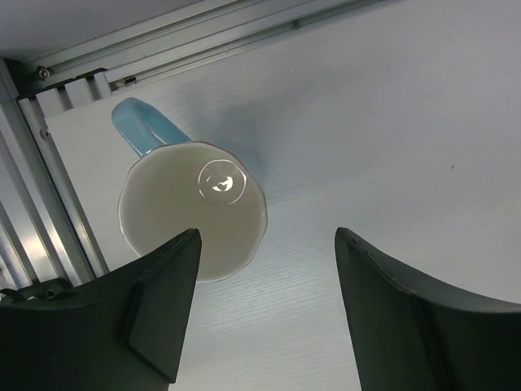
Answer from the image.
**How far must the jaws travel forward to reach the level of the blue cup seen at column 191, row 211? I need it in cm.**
3.3 centimetres

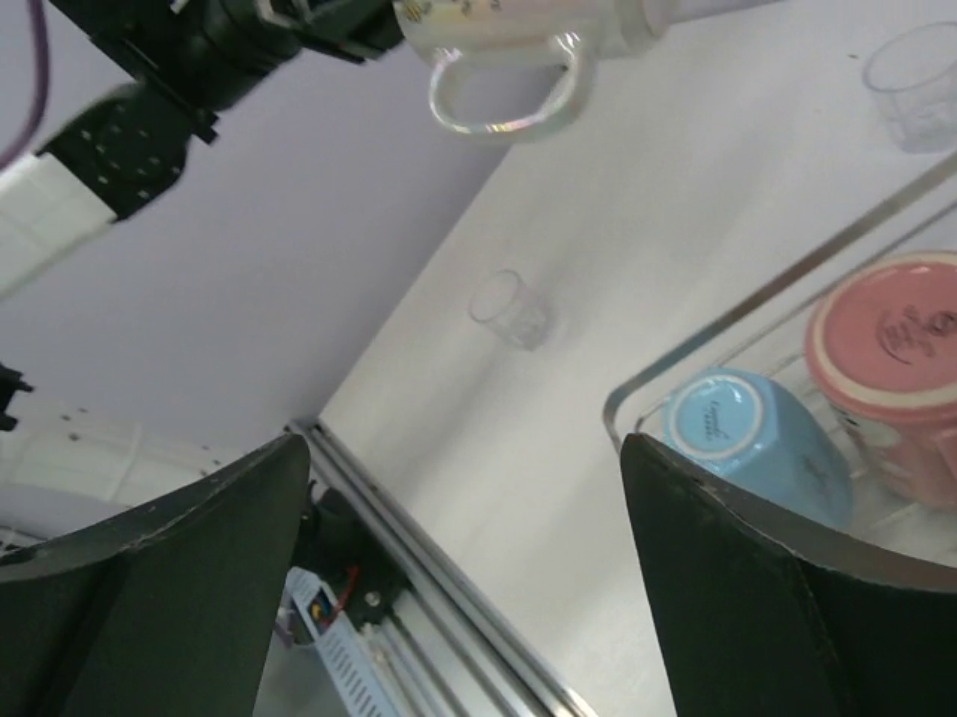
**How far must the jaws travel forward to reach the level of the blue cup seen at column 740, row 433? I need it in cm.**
7.4 centimetres

